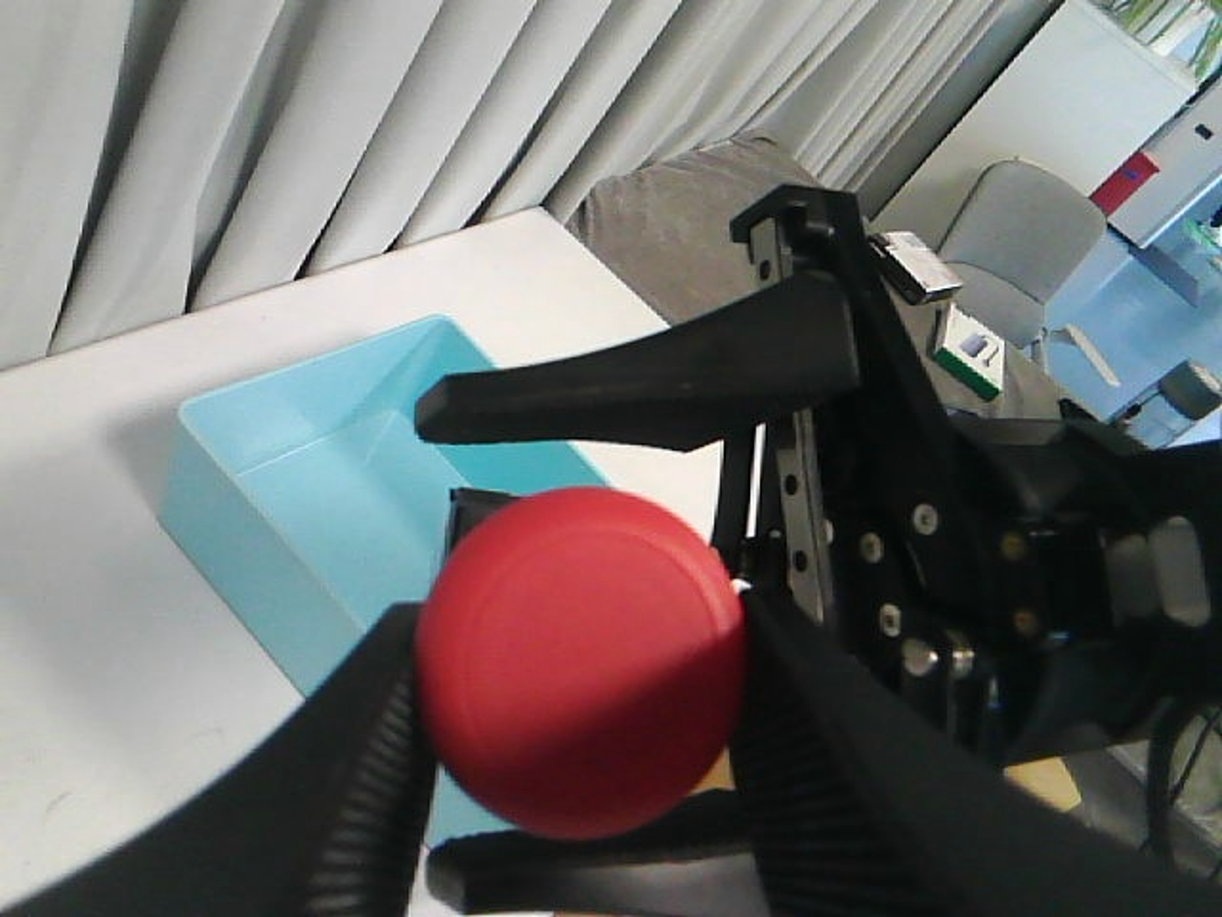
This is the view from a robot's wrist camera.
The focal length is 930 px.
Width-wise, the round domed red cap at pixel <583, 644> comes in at 0.036 m.
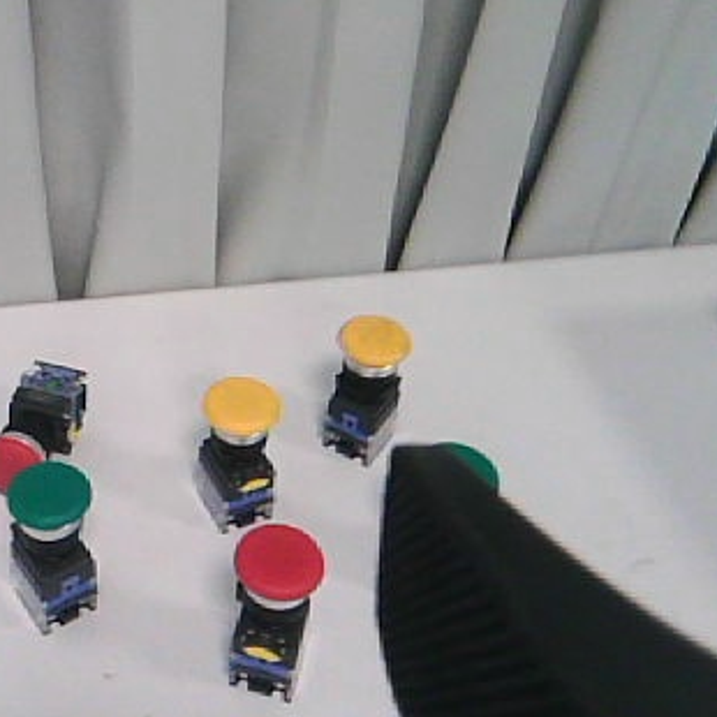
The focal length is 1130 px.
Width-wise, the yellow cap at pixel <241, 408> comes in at 0.038 m.
